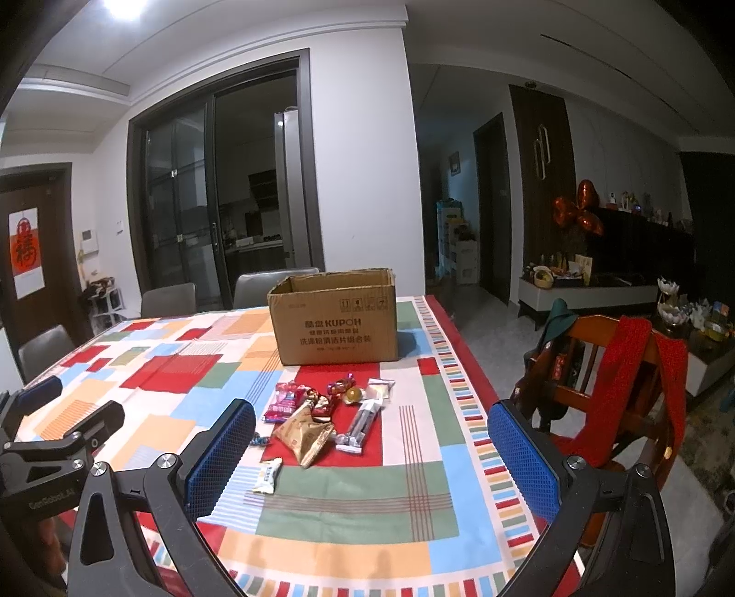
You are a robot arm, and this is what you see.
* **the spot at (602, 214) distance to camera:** 202.4cm
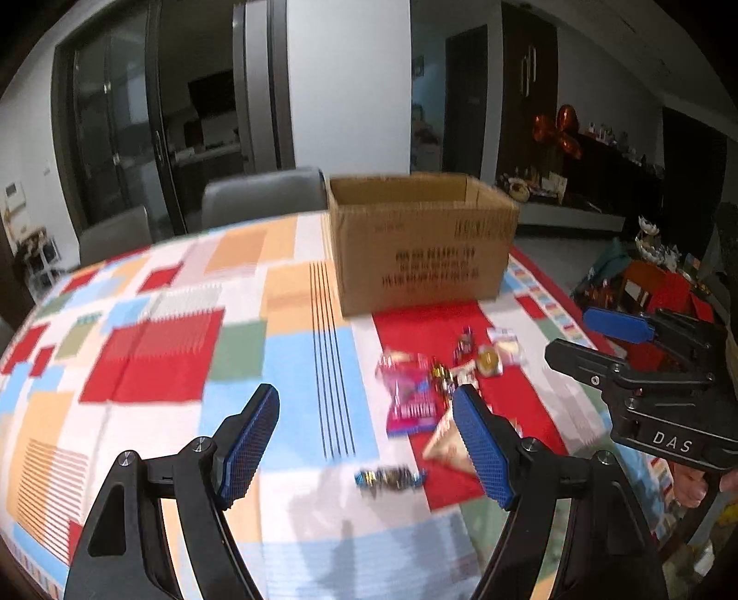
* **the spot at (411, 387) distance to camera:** 26.3cm
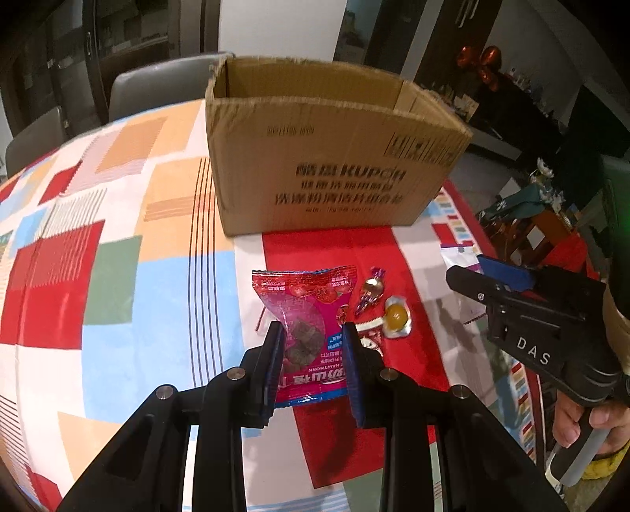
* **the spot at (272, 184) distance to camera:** 19.2cm
